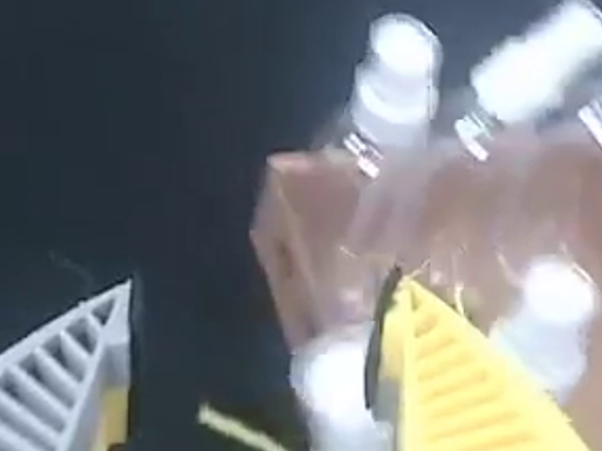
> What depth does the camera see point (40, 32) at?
That's 44.6 cm.
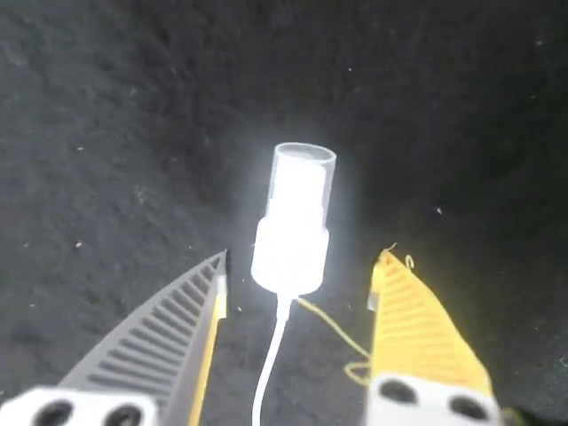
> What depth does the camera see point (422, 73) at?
That's 11.6 cm.
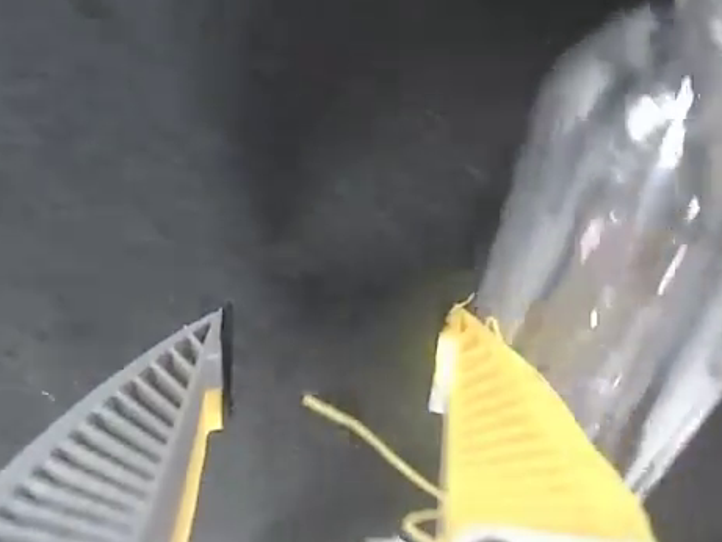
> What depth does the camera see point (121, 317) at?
That's 14.5 cm.
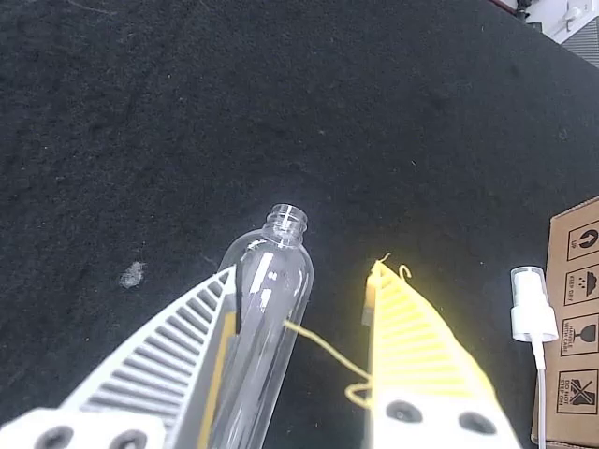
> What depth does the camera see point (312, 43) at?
That's 29.4 cm.
